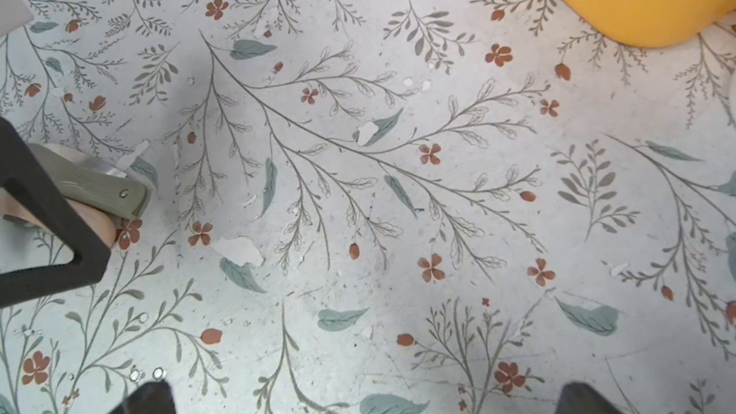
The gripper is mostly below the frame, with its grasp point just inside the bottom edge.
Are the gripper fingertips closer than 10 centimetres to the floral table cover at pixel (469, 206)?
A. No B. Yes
A.
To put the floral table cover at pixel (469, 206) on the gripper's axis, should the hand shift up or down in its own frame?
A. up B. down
B.
